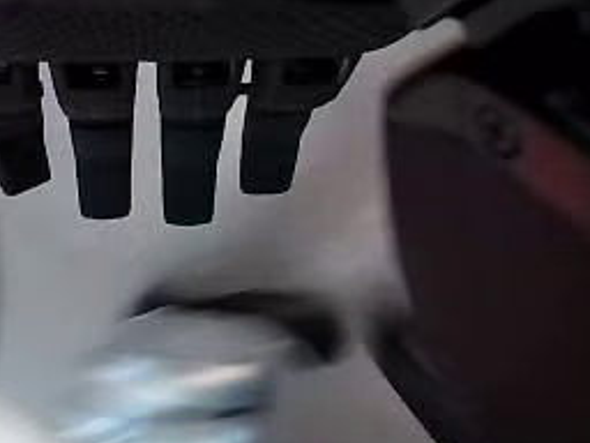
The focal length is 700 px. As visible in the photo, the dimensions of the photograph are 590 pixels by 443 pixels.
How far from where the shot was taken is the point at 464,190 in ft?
0.247

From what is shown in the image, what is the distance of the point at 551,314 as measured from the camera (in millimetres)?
71

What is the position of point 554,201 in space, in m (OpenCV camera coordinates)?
(0.022, -0.001, 0.066)

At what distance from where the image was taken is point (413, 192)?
84mm

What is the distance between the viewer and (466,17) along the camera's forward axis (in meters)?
0.068

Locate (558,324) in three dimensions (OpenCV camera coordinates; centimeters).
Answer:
(2.4, 1.0, 7.0)

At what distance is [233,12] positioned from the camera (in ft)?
0.219

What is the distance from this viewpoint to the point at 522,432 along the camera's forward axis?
0.277 ft

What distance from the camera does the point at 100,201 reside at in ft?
0.506

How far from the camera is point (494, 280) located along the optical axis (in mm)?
77

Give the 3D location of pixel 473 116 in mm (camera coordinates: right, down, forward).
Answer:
(16, -9, 70)

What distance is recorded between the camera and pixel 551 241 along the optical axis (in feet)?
0.221
